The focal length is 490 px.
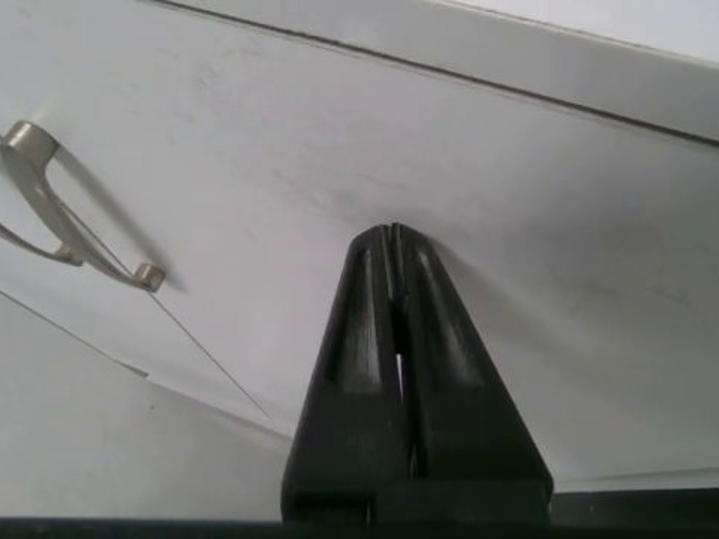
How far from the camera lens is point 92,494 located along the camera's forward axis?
2.646 feet

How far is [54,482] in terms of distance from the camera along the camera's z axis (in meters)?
0.80

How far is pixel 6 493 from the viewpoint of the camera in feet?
2.58

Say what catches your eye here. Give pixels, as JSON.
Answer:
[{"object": "handles", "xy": [29, 195]}]

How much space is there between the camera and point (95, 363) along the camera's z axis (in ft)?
2.86
